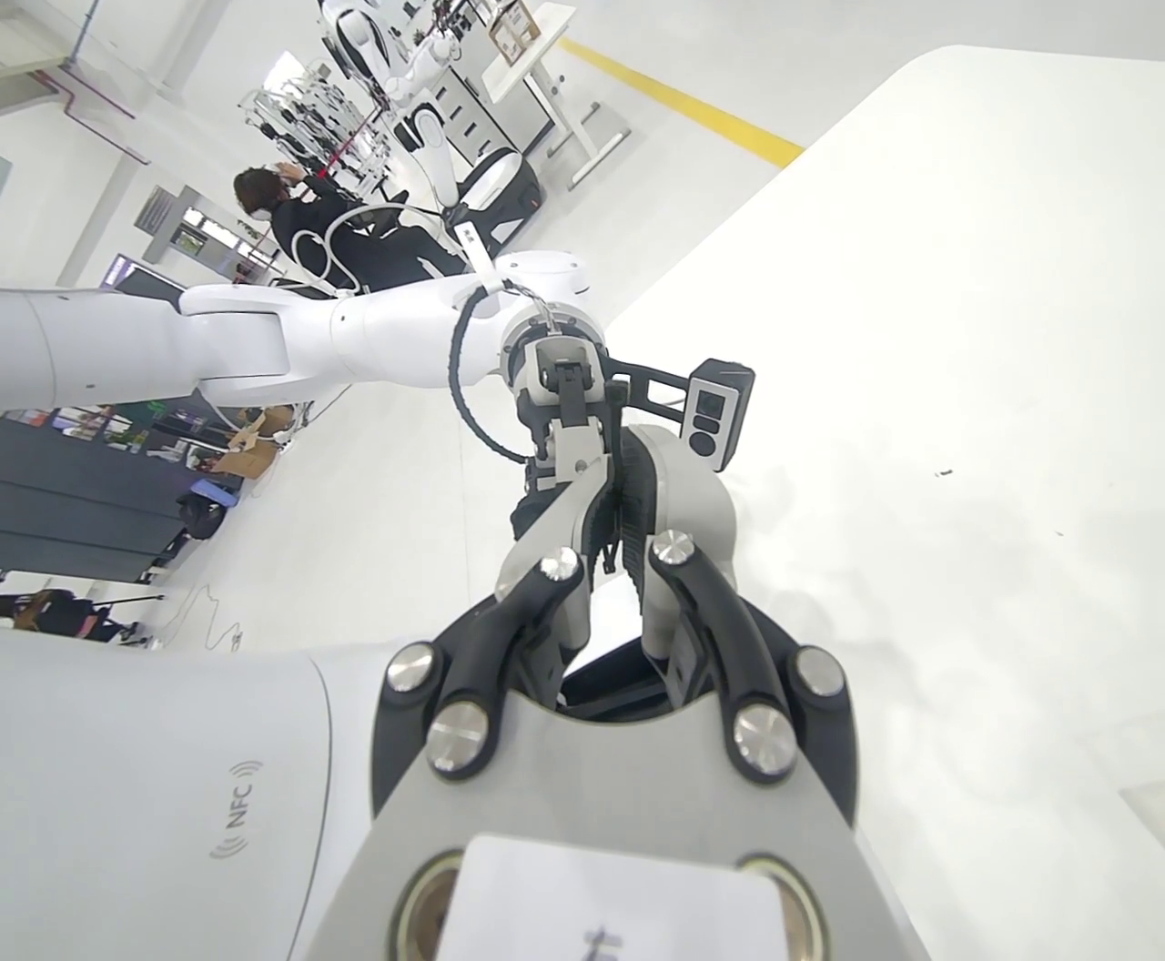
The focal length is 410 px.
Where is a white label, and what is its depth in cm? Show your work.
Position in the image: (523, 899)
Edge pixels: (453, 898), (779, 898)
Apparent span = 779 - 453 = 326 px
True span ≈ 3.6 cm
Depth = focal length · true span / apparent span = 410 · 3.6 / 326 = 4.5 cm
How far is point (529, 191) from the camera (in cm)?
265.6
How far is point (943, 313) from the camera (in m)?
0.396
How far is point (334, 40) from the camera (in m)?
1.953
